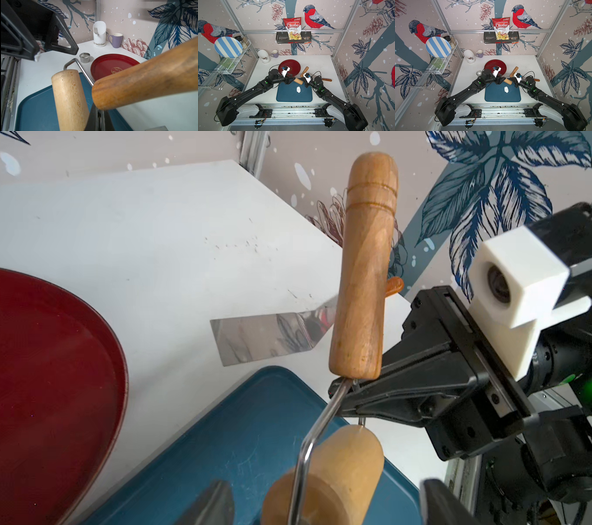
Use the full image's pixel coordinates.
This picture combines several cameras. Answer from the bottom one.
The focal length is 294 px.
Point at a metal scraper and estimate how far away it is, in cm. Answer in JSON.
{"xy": [270, 339], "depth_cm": 42.6}
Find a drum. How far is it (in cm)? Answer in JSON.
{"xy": [323, 508], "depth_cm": 11.3}
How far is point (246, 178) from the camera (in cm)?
68.8
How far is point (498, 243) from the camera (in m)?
0.131
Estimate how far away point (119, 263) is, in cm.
40.1
